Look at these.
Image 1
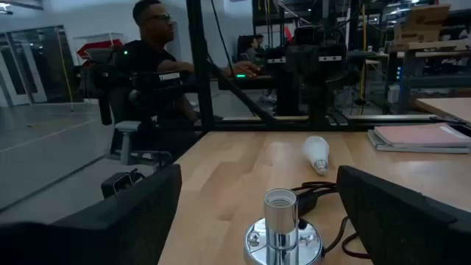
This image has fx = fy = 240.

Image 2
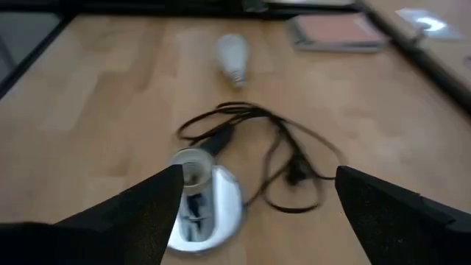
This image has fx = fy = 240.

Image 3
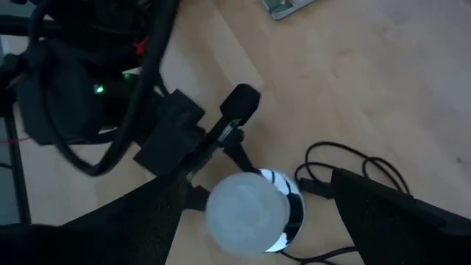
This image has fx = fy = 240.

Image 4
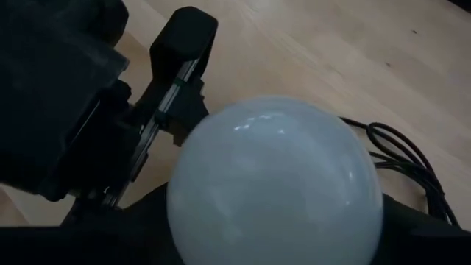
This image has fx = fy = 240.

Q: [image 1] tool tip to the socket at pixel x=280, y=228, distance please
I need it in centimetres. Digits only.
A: 18.5
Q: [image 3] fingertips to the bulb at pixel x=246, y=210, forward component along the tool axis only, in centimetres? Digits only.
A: 4.3
